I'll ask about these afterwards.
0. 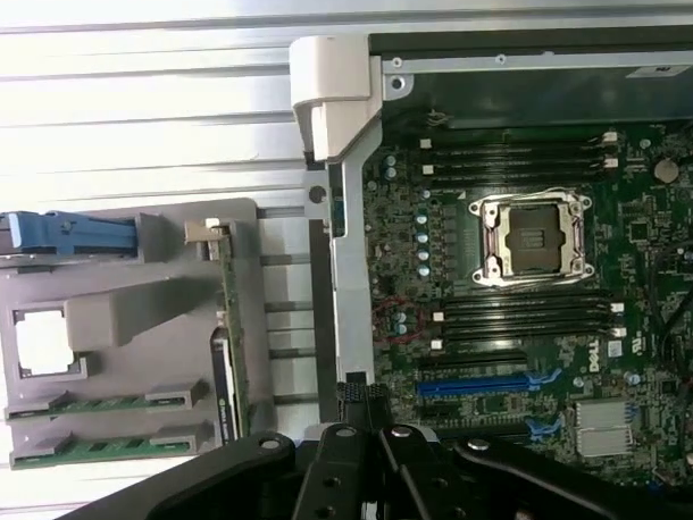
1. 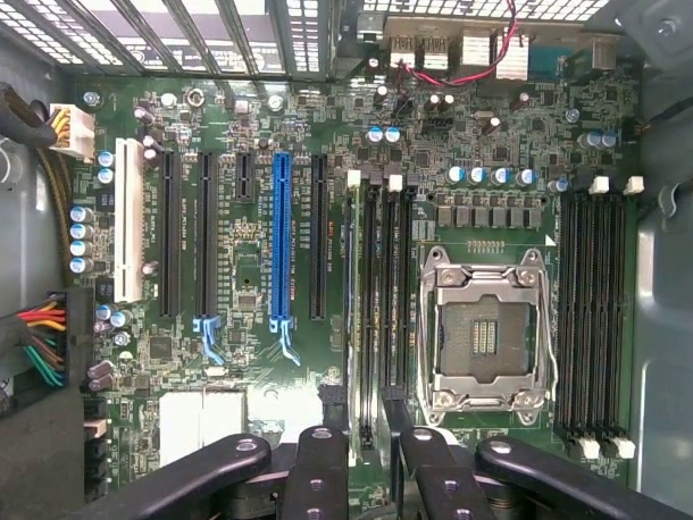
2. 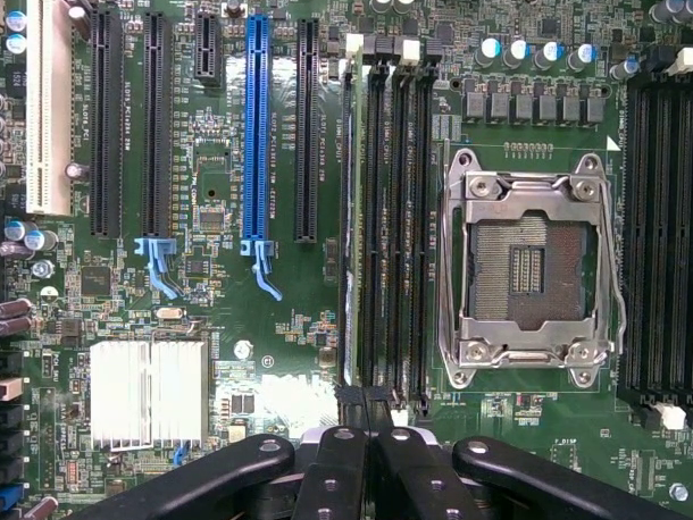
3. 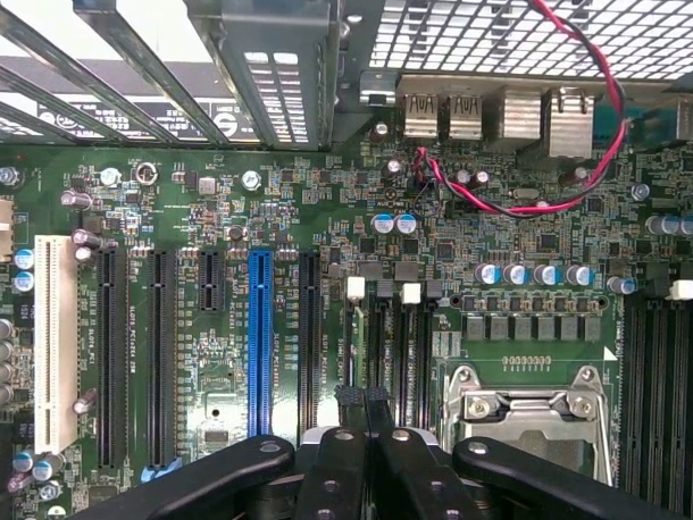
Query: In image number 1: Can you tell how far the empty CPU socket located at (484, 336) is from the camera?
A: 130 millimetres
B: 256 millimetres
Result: B
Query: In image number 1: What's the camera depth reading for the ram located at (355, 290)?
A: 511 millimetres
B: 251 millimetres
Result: B
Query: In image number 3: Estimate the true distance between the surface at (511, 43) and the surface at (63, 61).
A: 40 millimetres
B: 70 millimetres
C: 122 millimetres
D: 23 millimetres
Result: C
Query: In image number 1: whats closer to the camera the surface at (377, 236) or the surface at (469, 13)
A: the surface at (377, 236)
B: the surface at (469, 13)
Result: B
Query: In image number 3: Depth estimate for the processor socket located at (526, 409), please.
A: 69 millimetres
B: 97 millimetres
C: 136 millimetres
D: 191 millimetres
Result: D
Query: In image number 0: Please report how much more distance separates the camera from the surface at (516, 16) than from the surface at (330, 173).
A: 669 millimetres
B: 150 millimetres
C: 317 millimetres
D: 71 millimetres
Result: B
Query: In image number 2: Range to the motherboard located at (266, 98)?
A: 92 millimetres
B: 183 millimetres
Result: B
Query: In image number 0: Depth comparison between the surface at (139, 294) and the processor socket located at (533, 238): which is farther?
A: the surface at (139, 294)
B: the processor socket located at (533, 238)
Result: B
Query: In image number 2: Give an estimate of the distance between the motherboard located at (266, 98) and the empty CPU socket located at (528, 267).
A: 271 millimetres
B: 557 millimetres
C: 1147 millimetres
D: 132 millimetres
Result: D
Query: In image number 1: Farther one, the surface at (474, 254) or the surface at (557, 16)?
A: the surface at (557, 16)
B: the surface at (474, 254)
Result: B
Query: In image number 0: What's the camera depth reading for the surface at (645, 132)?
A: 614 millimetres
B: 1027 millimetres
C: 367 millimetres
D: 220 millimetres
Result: C
